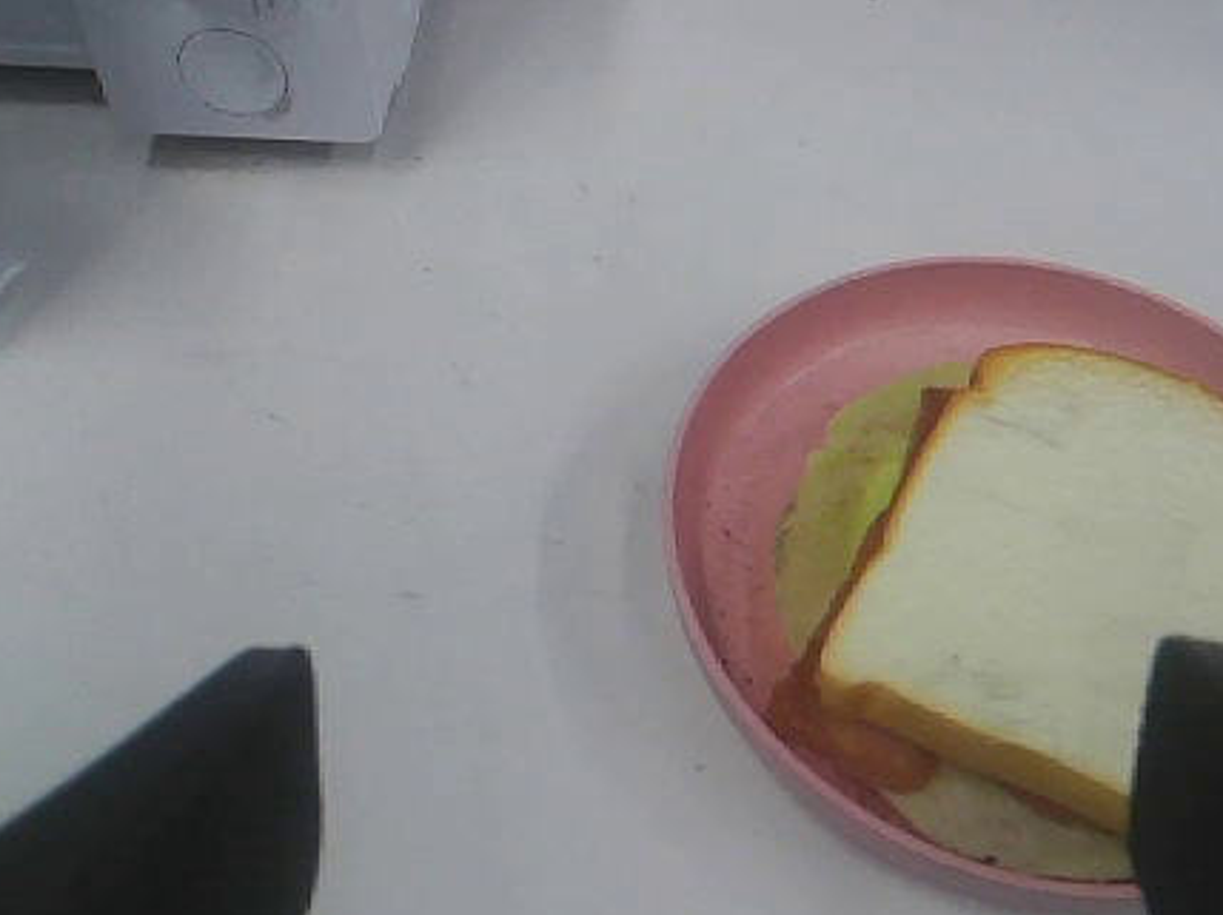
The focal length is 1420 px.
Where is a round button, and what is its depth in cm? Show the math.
Position in the image: (232, 72)
Edge pixels: (181, 72), (286, 72)
Size in pixels = 286 - 181 = 105 px
Actual size ≈ 3.5 cm
Depth = focal length * actual size / size in pixels = 1420 * 3.5 / 105 = 47.3 cm
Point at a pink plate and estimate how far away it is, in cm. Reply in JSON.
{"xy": [873, 329], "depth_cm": 46.1}
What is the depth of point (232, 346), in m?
0.466
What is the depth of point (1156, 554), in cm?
37.2
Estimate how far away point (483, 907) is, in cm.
35.1
